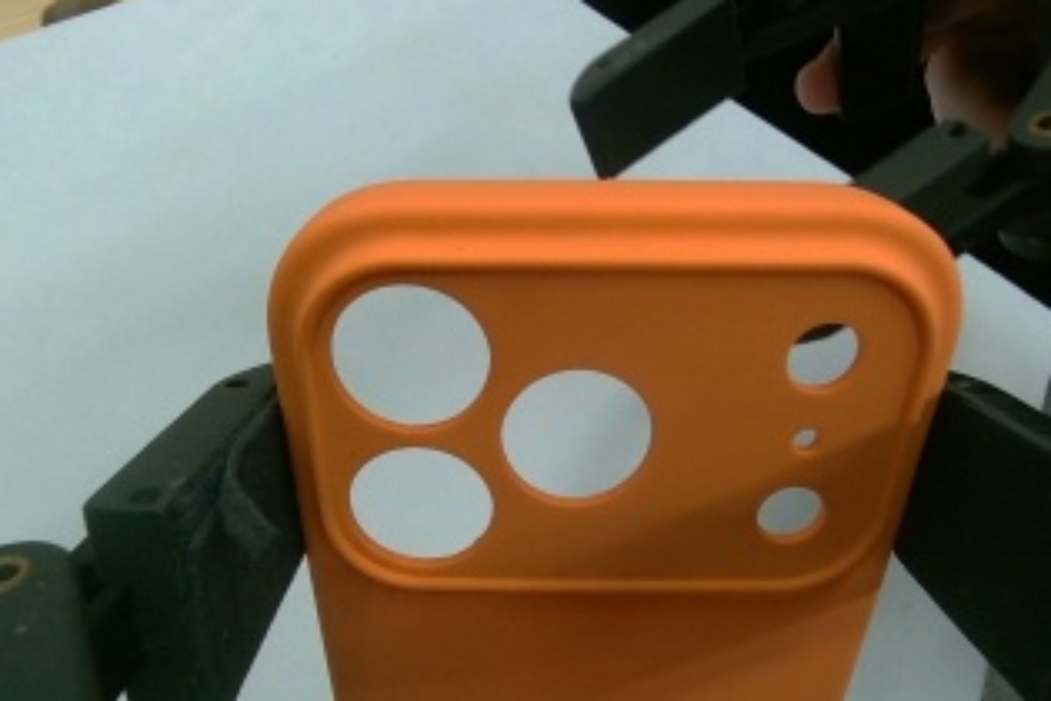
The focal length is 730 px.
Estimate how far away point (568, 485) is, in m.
0.282
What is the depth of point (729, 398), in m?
0.079
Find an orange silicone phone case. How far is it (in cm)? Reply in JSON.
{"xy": [612, 649], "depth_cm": 9.5}
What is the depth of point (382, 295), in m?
0.306
